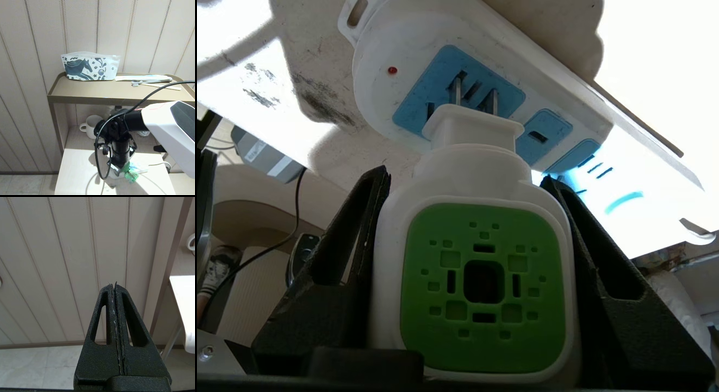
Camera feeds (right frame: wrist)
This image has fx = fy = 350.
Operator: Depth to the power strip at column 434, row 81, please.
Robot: It's about 11.3 cm away.
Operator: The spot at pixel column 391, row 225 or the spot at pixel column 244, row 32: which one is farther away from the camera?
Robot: The farther one is the spot at pixel column 244, row 32.
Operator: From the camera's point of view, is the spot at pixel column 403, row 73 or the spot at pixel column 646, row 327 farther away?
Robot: The spot at pixel column 403, row 73 is farther.
